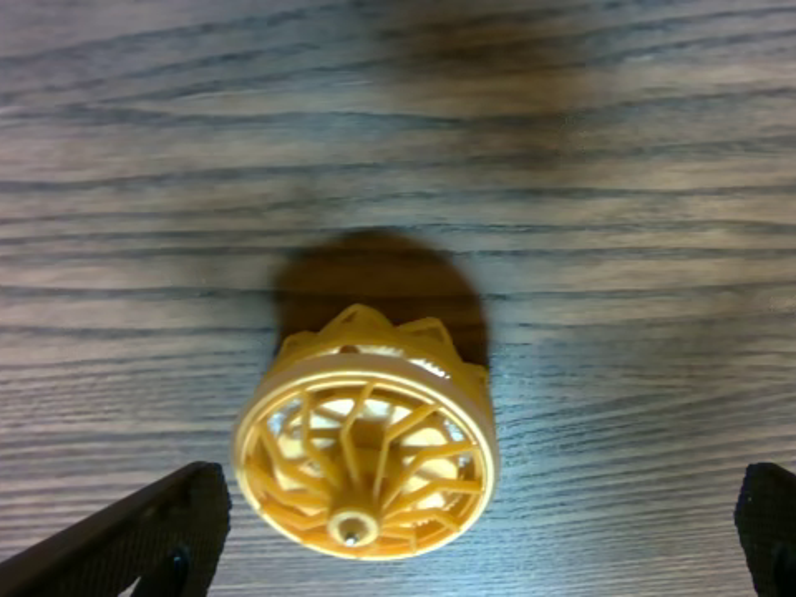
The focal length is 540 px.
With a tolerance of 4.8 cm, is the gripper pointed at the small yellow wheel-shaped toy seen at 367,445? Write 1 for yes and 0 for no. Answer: 1
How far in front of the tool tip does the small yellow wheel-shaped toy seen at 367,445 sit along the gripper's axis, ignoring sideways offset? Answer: The remaining forward travel before the fingers are even with the small yellow wheel-shaped toy seen at 367,445 is 0.7 cm.
